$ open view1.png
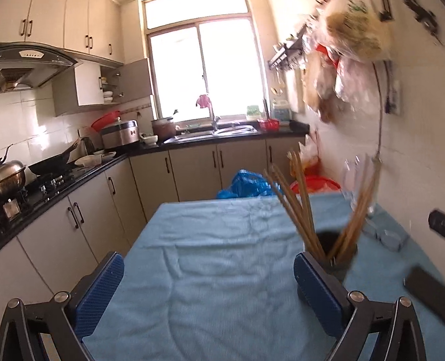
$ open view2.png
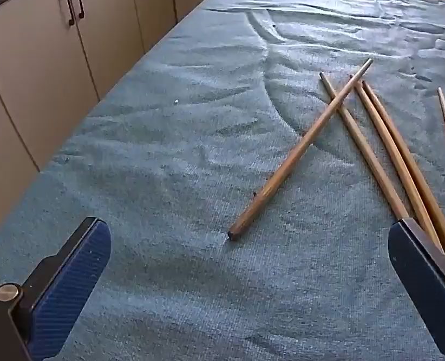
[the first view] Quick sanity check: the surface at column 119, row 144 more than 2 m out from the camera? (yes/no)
No.
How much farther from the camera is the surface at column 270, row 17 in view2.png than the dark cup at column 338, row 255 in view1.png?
0.17 m.
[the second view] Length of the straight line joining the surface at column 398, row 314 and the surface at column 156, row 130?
0.22 m.
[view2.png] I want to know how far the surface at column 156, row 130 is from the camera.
0.27 m.
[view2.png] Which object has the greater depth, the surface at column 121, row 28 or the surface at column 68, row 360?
The surface at column 121, row 28.
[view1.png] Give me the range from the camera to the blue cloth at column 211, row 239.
0.45 m.
